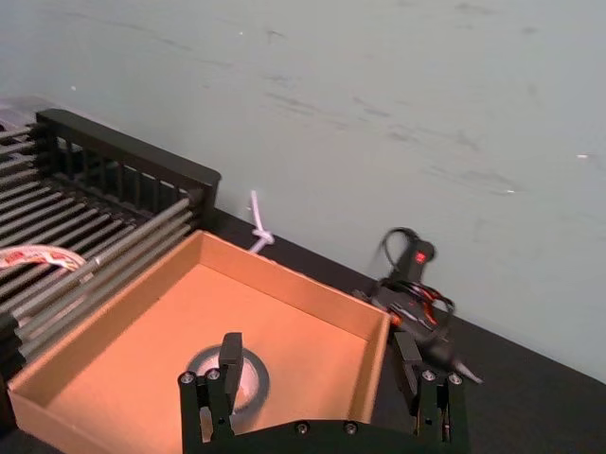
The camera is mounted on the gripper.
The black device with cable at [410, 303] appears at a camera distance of 35.5 cm.
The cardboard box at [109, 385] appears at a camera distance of 25.6 cm.
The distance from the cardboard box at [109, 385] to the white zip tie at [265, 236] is 22.3 cm.
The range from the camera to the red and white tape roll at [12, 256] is 30.5 cm.
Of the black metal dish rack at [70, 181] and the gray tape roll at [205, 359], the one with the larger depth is the black metal dish rack.
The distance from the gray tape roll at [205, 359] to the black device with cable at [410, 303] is 19.4 cm.
